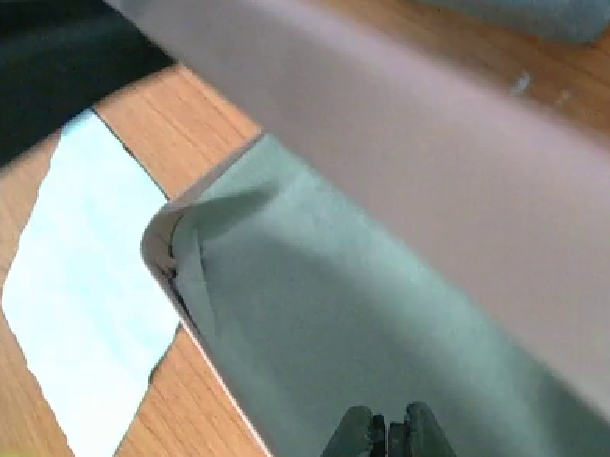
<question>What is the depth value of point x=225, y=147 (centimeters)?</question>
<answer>Around 24.5 cm.</answer>
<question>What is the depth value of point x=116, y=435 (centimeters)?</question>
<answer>Around 28.2 cm.</answer>
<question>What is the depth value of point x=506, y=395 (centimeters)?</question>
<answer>Around 14.5 cm.</answer>
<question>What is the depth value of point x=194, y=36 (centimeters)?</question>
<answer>Around 8.4 cm.</answer>
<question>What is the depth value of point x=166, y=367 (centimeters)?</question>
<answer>Around 26.2 cm.</answer>
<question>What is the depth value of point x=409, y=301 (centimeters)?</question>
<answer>Around 15.9 cm.</answer>
